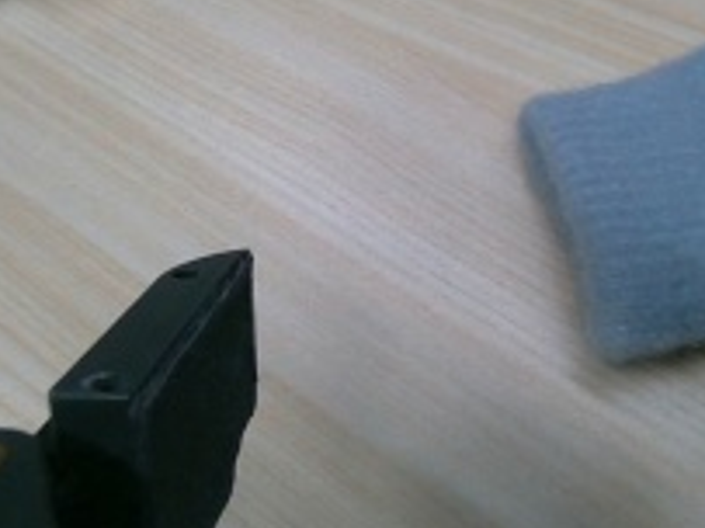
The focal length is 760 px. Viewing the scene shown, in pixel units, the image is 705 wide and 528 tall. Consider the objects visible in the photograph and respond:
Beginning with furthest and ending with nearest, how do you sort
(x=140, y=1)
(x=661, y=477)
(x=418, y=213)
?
(x=140, y=1) > (x=418, y=213) > (x=661, y=477)

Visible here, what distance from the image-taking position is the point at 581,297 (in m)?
0.14

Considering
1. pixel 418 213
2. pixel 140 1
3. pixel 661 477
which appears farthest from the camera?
pixel 140 1

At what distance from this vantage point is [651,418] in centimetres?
12.8

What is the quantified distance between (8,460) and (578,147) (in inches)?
4.24

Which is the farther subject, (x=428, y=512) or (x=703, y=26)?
(x=703, y=26)

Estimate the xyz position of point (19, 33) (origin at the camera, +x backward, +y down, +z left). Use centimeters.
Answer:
(-19.4, -5.8, 8.3)

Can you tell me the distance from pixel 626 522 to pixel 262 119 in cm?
11.1

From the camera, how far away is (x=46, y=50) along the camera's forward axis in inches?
7.48

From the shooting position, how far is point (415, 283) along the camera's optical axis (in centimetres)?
14.6

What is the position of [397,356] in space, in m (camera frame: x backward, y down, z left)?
(-0.140, 0.017, -0.009)

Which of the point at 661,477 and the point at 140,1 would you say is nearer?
the point at 661,477

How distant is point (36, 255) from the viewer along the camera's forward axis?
0.529 ft

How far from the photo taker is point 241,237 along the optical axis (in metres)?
0.16

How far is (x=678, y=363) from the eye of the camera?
0.13 meters

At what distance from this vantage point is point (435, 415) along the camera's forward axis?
13.3 centimetres

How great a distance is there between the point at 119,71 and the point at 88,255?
50 mm

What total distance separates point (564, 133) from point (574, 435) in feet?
0.18

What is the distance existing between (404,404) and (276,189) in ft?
0.18

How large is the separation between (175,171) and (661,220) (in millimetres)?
101

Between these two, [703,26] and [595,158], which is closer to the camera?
[595,158]

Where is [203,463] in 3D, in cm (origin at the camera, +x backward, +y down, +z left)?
(-8.1, 2.1, 1.5)

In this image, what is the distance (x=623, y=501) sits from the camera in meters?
0.12
